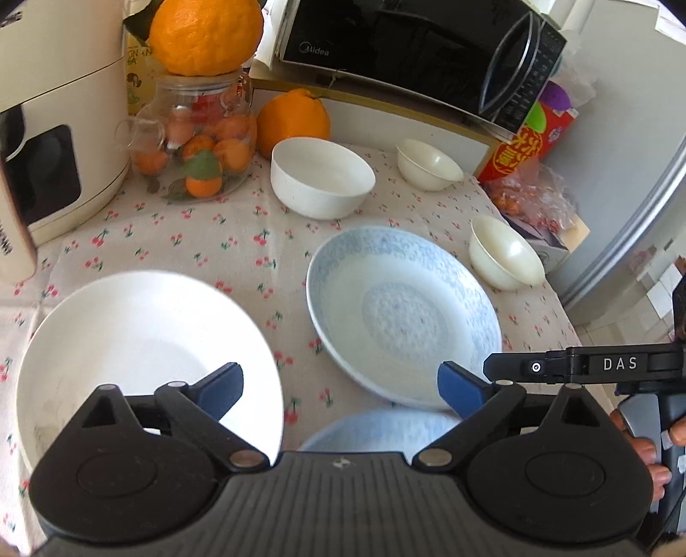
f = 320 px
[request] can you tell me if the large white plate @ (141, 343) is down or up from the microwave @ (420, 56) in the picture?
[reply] Down.
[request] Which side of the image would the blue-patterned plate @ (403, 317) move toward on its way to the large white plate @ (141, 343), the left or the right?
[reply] Left.
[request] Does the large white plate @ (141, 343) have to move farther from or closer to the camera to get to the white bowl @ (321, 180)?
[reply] Farther.
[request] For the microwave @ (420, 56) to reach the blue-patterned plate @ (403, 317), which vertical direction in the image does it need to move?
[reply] Down.
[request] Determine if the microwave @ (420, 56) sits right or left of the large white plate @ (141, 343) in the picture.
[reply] Right.
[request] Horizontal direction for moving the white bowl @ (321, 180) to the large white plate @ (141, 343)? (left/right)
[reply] Left.
